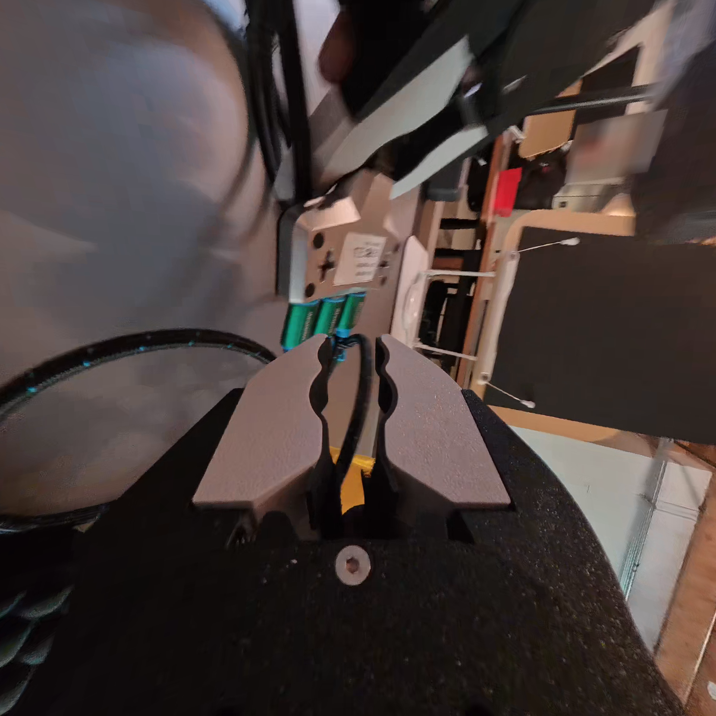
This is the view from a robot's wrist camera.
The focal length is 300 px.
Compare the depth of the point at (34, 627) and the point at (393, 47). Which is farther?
The point at (34, 627)
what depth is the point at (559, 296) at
~459 mm
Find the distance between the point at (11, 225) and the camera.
~105 mm
